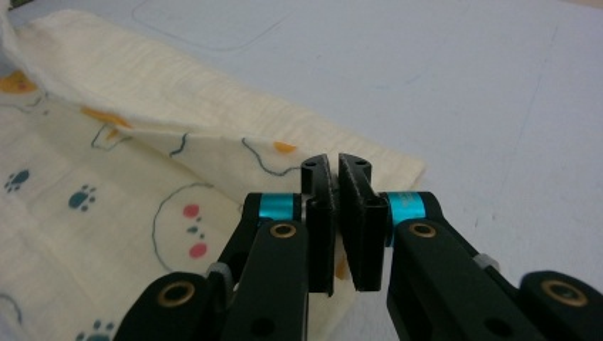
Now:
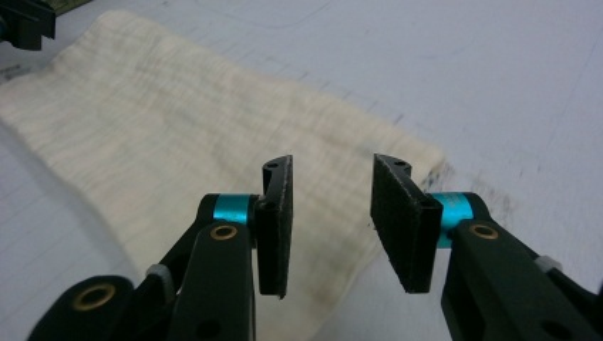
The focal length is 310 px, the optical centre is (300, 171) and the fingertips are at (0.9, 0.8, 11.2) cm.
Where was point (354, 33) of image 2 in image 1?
[308, 57]
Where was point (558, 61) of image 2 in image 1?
[509, 92]
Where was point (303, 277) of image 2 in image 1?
out of view
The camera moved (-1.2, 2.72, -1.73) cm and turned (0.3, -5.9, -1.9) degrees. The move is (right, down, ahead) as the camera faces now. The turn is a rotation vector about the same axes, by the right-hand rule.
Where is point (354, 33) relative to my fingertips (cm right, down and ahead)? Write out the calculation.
Same point in image 1: (308, 57)
Lens distortion: small
Corrected for the turn = (308, 57) rotated by (-0.3, 5.9, 1.9) degrees = (344, 59)
Parallax in y = 59 - 33 = 26 px
Pixels from centre = 59 - 171 = -112 px
Depth = (focal length * move down - pixels from centre * move ahead) / parallax = (310 * 2.72 - (-112) * (-1.73)) / 26 = (843.2 - 193.76) / 26 = 649.44 / 26 = 25.0 cm
Right of the camera = (x - centre x) * depth / focal length = (354 - 300) * 25.0 / 310 = 4.4 cm
Down from the camera = (y - centre y) * depth / focal length = (33 - 171) * 25.0 / 310 = -11.1 cm
From the fingertips = (right, down, depth) - fingertips = (4.4, -11.1, 25.0) - (0.9, 0.8, 11.2) = (3.5, -11.9, 13.8) cm
If I closed now, would that point be between the fingertips? no
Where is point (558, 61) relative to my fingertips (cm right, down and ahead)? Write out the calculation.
Same point in image 1: (509, 92)
Lens distortion: small
Corrected for the turn = (509, 92) rotated by (-0.3, 5.9, 1.9) degrees = (562, 95)
Parallax in y = 95 - 61 = 34 px
Pixels from centre = 95 - 171 = -76 px
Depth = (focal length * move down - pixels from centre * move ahead) / parallax = (310 * 2.72 - (-76) * (-1.73)) / 34 = (843.2 - 131.48) / 34 = 711.72 / 34 = 20.9 cm
Right of the camera ~ 17.6 cm
Down from the camera ~ -7.5 cm
From the fingertips = (right, down, depth) - fingertips = (17.6, -7.5, 20.9) - (0.9, 0.8, 11.2) = (16.7, -8.3, 9.7) cm
If I closed now, would that point be between the fingertips? no
